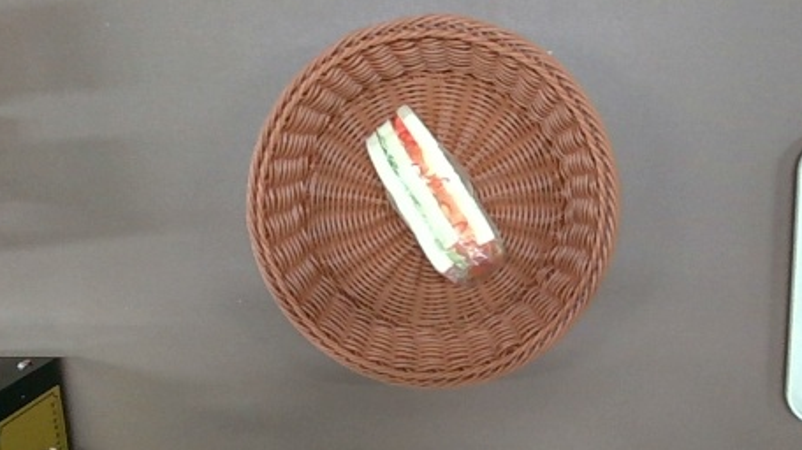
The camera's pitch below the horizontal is 82 degrees.
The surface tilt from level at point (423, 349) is 51 degrees.
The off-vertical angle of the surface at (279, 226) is 32 degrees.
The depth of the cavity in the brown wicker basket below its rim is 4.9 cm.
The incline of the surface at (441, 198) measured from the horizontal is 37 degrees.
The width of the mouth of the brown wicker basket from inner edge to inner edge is 27.6 cm.
